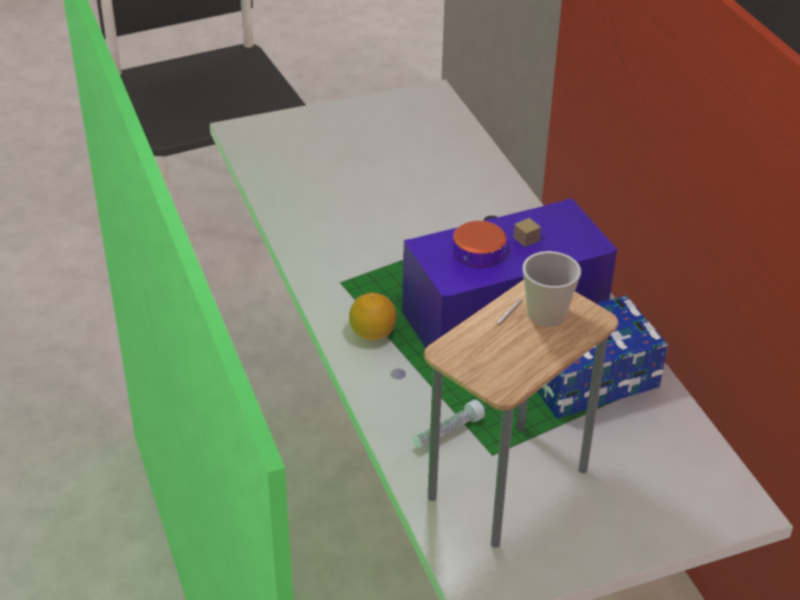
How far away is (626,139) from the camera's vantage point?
273.6 centimetres

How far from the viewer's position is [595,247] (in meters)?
2.18

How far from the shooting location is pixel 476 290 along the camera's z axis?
6.871 feet

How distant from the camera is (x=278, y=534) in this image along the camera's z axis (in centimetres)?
151.8

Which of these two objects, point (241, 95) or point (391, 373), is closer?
point (391, 373)

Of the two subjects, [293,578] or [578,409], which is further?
[293,578]

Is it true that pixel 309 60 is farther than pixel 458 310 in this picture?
Yes

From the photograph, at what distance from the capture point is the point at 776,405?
241.6 centimetres

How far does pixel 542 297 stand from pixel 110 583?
4.922 feet

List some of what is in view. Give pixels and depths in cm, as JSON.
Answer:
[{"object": "cup", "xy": [549, 287], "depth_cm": 175.6}, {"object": "bolt", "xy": [453, 422], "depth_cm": 205.3}]

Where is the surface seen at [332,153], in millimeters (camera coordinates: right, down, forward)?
(-134, -291, 2656)

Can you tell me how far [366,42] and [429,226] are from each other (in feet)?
7.69

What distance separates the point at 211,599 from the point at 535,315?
88.6 centimetres

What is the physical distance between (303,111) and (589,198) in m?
0.67

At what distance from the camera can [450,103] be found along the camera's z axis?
280.5 centimetres

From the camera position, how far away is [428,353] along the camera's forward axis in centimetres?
177.0

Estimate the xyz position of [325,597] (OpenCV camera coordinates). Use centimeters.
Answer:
(-15.9, 63.5, 285.5)

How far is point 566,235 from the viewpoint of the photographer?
2200mm
